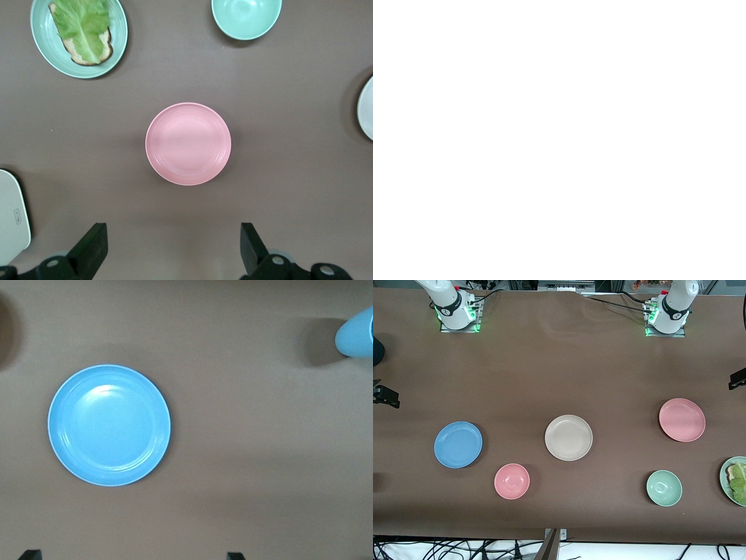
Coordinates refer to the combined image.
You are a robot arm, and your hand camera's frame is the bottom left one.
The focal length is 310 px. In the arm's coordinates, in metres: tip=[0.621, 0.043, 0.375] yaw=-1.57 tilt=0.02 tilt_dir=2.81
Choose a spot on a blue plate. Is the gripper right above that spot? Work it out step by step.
Blue plate: at (109, 425)
Where the gripper would land: (150, 451)
Gap right in the picture ~ -0.069 m
Gap up in the picture ~ 0.044 m
Picture right, in the arm's axes = (cos(yaw), sin(yaw)) = (cos(-1.57), sin(-1.57)) = (0.001, -1.000)
Picture up, in the arm's axes = (-sin(yaw), cos(yaw)) = (1.000, 0.001)
Move = gap right * picture right + gap up * picture up = -0.069 * (0.001, -1.000) + 0.044 * (1.000, 0.001) = (0.044, 0.069) m
Goal = tip + move = (0.621, 0.043) + (0.044, 0.069) = (0.665, 0.112) m
Distance to move = sqrt(0.044**2 + 0.069**2) = 0.082 m
Lined up (within 0.02 m)? 0.082 >= 0.02, so no
